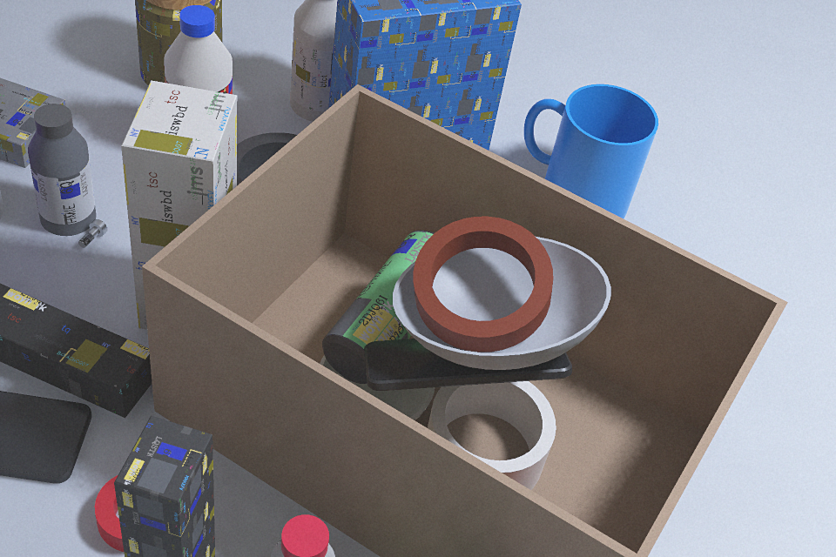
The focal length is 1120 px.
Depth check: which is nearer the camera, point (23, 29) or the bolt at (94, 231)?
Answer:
The bolt at (94, 231)
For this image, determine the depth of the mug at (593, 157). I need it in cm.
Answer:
Around 102.2 centimetres
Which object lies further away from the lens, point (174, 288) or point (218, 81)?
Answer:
Point (218, 81)
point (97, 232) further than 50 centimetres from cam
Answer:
Yep
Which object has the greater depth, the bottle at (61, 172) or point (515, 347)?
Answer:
The bottle at (61, 172)
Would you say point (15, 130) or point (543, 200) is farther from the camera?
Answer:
Point (15, 130)
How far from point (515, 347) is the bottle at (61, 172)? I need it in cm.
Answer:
Around 41.7 centimetres
